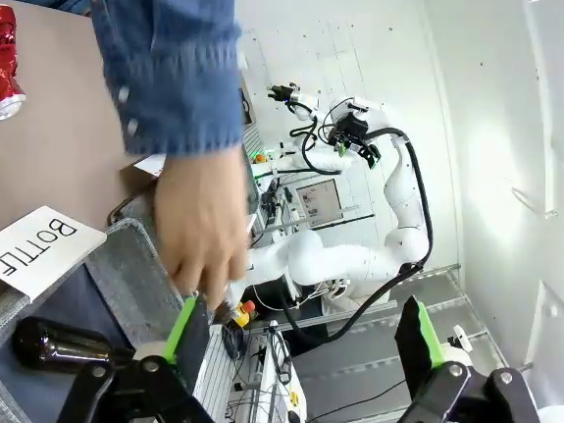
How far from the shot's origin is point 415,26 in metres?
2.409

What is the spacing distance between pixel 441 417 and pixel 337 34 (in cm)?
280.4

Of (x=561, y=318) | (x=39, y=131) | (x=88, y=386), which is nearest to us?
(x=88, y=386)

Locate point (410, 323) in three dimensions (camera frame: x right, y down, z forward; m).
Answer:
(0.052, 0.044, 0.130)

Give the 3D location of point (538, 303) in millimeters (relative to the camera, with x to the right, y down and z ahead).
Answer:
(1912, 654, 2091)

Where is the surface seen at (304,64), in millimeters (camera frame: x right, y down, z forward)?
(170, -1129, 2554)

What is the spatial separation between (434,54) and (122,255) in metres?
2.833

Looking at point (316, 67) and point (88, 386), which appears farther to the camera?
point (316, 67)

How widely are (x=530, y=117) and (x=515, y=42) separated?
0.497m

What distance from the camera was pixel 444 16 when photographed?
7.604ft

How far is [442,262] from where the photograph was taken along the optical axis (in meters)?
3.118

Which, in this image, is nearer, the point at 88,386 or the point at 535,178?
the point at 88,386

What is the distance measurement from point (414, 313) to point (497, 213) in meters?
2.911

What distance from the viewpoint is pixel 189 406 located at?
8.2 cm

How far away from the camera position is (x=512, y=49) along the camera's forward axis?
1.795 meters

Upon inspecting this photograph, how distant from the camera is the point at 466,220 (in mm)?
2930

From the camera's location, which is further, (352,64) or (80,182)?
(352,64)

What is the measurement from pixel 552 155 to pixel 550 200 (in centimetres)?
30.1

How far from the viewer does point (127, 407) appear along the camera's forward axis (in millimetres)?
88

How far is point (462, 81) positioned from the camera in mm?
2514

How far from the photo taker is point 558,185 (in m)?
1.712

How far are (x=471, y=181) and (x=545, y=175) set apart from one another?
3.235ft

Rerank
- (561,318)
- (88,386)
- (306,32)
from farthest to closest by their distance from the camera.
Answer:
1. (306,32)
2. (561,318)
3. (88,386)
